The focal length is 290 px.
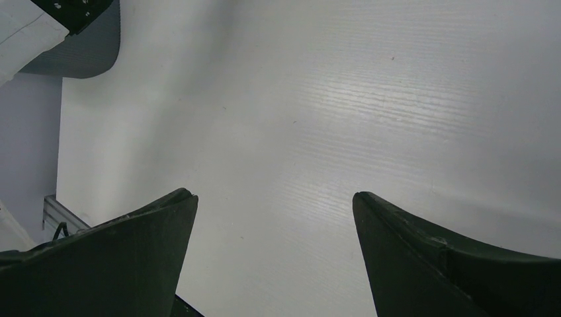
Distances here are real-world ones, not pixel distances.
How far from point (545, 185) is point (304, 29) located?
25.2 centimetres

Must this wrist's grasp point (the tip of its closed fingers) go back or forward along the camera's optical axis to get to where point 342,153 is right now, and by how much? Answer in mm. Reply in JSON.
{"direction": "forward", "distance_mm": 141}

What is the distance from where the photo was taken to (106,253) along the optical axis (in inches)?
2.85

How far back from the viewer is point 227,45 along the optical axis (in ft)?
1.21

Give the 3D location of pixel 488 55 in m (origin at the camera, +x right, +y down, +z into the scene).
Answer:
(0.165, -0.080, 0.222)

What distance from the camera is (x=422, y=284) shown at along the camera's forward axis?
0.08 meters

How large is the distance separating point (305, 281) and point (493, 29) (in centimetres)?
29.3

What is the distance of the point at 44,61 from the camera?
0.47 meters

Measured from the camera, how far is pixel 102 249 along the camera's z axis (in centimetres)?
7.1

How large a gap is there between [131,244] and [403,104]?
0.24 metres

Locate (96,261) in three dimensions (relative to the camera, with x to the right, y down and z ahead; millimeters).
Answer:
(-44, 26, 69)

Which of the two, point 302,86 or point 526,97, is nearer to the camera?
point 526,97

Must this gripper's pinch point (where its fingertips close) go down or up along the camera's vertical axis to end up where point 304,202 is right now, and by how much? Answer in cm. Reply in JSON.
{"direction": "down", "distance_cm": 3.2}

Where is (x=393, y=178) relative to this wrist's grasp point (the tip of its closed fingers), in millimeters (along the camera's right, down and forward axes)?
(110, 2, 115)

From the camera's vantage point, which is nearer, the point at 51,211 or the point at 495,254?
the point at 495,254

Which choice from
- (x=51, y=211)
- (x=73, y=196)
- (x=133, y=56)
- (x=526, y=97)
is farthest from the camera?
(x=51, y=211)

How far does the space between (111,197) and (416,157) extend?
0.54 meters

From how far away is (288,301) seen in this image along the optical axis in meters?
0.33

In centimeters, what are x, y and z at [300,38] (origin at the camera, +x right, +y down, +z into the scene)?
(2.5, -13.0, 31.0)

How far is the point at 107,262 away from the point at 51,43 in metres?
0.26

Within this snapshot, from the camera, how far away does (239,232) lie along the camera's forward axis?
0.37 meters

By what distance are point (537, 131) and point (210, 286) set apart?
1.332 feet

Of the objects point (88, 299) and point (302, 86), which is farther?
point (302, 86)

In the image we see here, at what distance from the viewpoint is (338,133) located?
0.29 metres

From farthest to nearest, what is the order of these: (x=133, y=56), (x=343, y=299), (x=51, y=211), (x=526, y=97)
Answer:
(x=51, y=211) > (x=133, y=56) > (x=343, y=299) > (x=526, y=97)

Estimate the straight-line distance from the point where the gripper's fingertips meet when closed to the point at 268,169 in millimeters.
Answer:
192

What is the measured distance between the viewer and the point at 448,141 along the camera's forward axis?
0.24 meters
